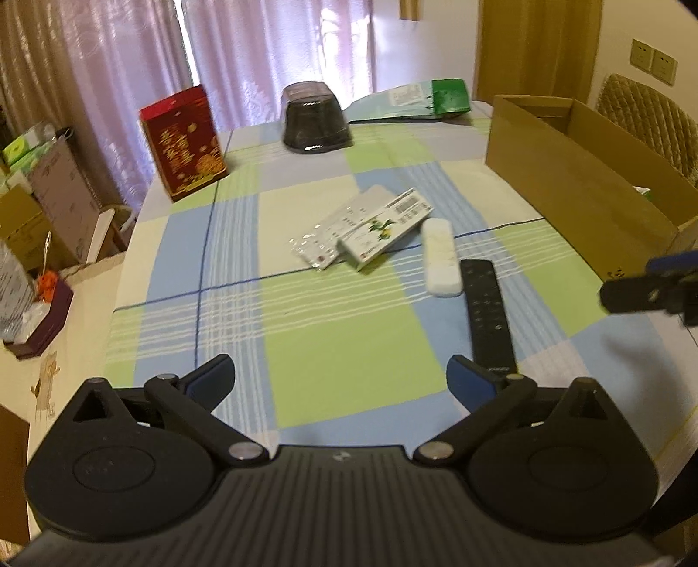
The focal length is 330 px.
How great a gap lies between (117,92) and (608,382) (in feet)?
5.816

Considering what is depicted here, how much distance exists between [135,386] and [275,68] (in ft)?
4.709

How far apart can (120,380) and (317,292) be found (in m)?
0.235

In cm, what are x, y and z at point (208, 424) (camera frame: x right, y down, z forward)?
(-3.2, 3.5, 6.8)

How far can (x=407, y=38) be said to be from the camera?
3.005 feet

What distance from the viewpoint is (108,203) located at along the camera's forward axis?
138.6 centimetres

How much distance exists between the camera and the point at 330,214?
384mm

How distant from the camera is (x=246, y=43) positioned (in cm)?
110.6

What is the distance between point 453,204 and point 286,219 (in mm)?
227

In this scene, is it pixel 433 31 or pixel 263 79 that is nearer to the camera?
pixel 433 31

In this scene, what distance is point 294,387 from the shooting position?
0.874ft

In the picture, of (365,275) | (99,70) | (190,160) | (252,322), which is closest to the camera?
(252,322)

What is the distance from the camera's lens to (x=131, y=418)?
63 millimetres

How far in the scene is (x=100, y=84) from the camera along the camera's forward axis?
0.955 m

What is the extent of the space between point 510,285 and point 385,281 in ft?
0.460

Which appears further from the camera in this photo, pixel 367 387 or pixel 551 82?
pixel 551 82

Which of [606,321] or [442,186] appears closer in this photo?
[606,321]

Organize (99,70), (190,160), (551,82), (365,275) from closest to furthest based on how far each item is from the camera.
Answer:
(365,275)
(190,160)
(551,82)
(99,70)

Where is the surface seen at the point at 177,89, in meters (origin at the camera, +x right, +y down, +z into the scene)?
(-0.733, -0.845, 1.138)

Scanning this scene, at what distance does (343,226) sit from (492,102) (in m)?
0.675

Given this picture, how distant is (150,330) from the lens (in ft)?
1.020

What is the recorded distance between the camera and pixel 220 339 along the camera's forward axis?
0.990 ft

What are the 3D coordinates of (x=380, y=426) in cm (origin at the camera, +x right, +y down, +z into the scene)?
(3.1, 11.8, 23.9)
